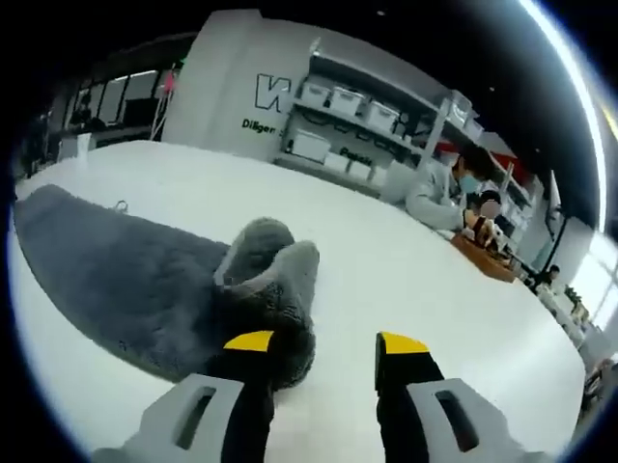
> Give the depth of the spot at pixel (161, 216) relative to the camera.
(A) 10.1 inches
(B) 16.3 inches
(A) 10.1 inches
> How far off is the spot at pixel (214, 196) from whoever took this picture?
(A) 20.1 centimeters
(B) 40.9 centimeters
(B) 40.9 centimeters
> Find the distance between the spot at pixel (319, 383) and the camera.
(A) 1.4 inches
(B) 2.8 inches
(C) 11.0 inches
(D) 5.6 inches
(D) 5.6 inches
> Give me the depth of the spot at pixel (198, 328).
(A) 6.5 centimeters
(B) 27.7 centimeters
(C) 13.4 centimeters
(C) 13.4 centimeters
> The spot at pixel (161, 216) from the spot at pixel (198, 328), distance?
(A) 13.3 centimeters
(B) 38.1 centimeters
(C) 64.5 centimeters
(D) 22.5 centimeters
(D) 22.5 centimeters
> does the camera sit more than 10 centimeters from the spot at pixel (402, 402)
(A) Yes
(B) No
(B) No
